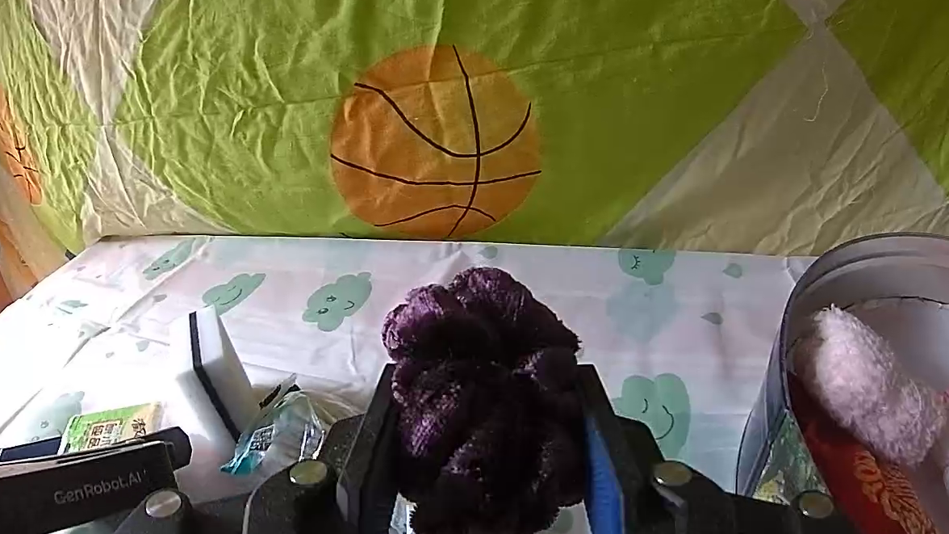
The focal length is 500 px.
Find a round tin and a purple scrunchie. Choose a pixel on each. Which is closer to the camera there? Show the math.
Round tin: pixel (788, 333), depth ≈ 16.0 cm
Purple scrunchie: pixel (484, 412), depth ≈ 9.5 cm
Comparison: 9.5 < 16.0
Closer to the camera: purple scrunchie
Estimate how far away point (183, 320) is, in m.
0.215
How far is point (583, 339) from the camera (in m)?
0.271
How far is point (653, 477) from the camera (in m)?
0.074
